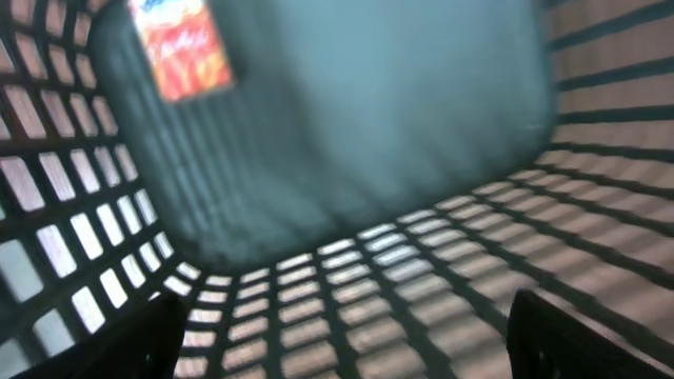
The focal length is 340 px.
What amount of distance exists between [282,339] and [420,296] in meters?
0.080

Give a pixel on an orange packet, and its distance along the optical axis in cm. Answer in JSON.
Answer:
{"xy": [181, 47], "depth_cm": 24.0}

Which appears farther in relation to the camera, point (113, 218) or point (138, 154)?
point (138, 154)

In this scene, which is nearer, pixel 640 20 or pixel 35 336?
pixel 35 336

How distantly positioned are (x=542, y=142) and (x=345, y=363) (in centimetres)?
27.1

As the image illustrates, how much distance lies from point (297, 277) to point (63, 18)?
227 mm

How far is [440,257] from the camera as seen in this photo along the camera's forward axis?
0.220 m

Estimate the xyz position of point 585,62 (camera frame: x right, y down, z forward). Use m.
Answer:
(0.198, -0.102, 0.271)

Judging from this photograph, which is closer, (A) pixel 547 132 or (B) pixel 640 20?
(B) pixel 640 20

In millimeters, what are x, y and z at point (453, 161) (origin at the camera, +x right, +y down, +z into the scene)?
(105, -26, 312)

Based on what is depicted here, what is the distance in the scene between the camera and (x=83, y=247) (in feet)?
0.602

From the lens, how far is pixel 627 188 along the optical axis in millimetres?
224

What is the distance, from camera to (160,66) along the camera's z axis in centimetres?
24.1

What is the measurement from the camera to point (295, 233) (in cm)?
29.8

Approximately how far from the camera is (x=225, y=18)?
265mm

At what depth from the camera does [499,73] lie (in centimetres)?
30.8

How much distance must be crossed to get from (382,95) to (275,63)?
0.093 meters

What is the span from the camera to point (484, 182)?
308mm
